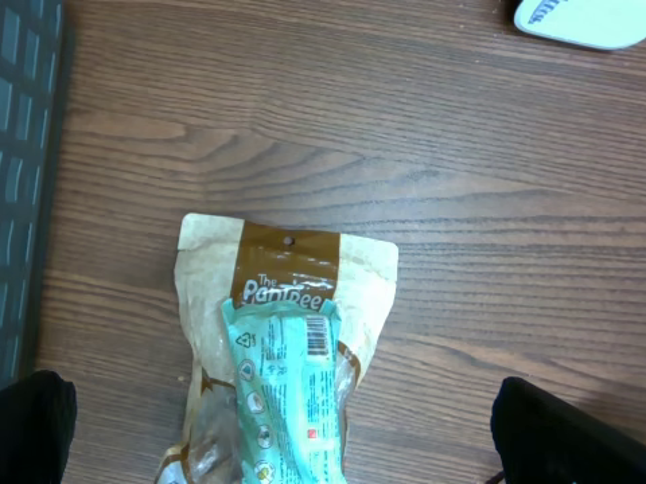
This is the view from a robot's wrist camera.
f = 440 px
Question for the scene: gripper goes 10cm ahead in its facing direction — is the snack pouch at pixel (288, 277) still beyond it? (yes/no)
Yes

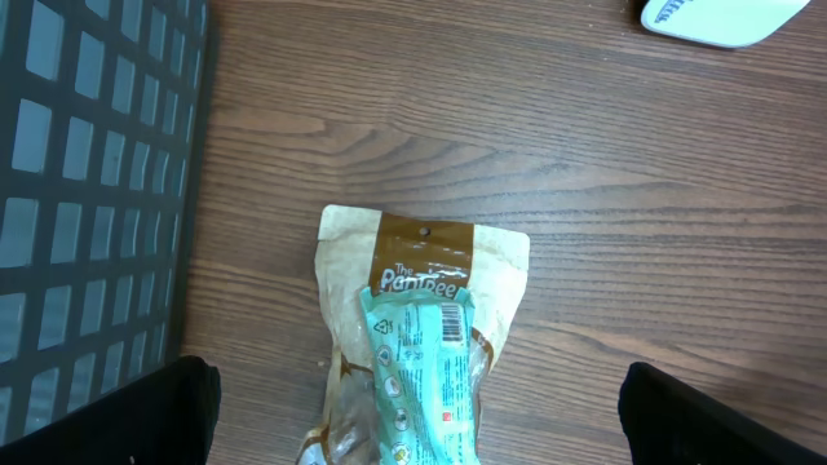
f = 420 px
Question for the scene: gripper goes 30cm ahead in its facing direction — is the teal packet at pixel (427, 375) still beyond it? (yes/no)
No

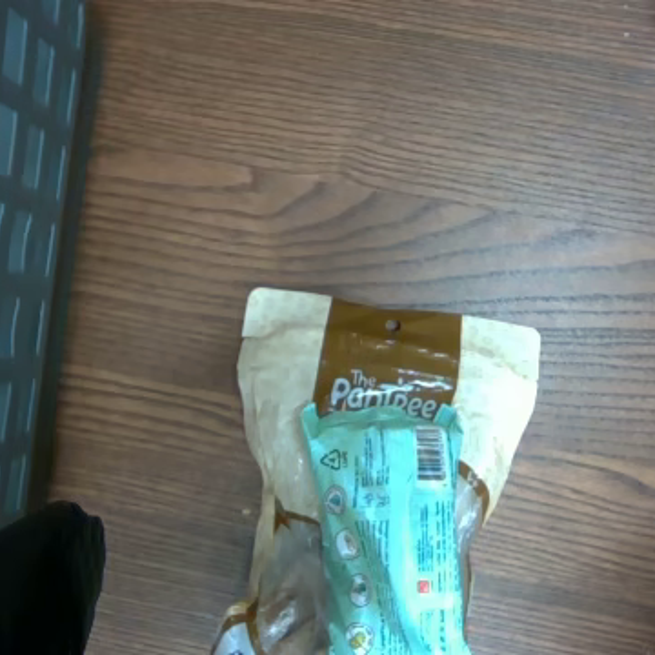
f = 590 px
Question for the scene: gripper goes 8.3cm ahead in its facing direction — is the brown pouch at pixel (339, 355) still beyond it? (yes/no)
Yes

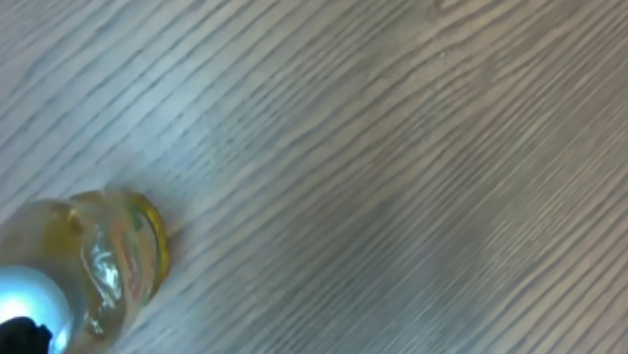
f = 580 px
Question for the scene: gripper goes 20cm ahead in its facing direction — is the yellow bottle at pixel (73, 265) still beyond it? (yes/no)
No

